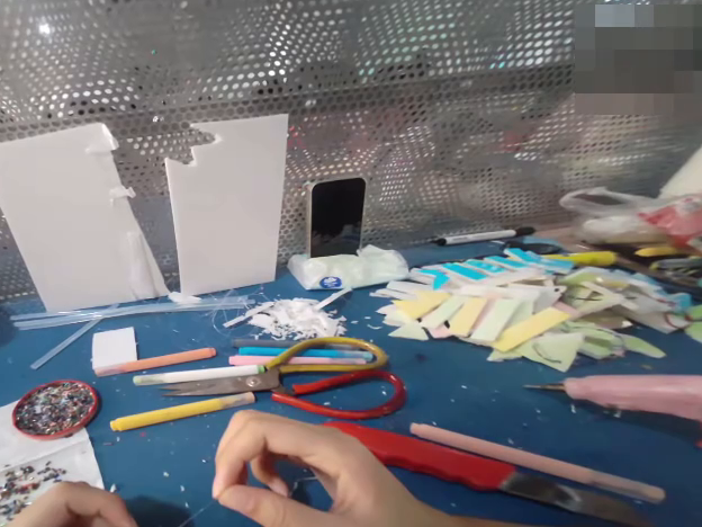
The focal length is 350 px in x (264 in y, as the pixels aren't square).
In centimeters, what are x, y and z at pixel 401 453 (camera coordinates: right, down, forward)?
(3.5, 16.9, 25.9)

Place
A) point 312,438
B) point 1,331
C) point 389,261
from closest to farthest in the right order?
point 312,438, point 1,331, point 389,261

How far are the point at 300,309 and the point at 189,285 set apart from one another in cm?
14.5

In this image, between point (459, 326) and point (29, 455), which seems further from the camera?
point (459, 326)

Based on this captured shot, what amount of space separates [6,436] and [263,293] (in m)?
0.348

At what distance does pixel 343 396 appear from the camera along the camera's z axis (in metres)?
0.312

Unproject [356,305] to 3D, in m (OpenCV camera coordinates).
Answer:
(0.007, 0.066, 0.462)

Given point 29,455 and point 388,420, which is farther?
point 388,420

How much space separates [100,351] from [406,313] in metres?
0.332

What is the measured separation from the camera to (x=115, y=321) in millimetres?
343

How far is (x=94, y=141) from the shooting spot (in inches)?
12.50

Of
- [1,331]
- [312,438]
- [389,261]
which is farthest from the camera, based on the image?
[389,261]

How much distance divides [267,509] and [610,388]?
275 millimetres

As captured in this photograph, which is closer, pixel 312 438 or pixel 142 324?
pixel 312 438

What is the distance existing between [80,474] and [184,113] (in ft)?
1.703

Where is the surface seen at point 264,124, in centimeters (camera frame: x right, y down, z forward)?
(-9.1, -19.8, 41.0)

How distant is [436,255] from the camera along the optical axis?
0.626 metres

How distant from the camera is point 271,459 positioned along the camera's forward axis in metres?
0.195

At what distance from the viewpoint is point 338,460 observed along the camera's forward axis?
6.53 inches

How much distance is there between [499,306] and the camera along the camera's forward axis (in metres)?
0.422

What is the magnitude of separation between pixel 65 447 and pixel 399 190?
2.013 feet

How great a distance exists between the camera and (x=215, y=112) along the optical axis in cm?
45.4

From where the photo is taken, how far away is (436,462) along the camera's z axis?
0.259m
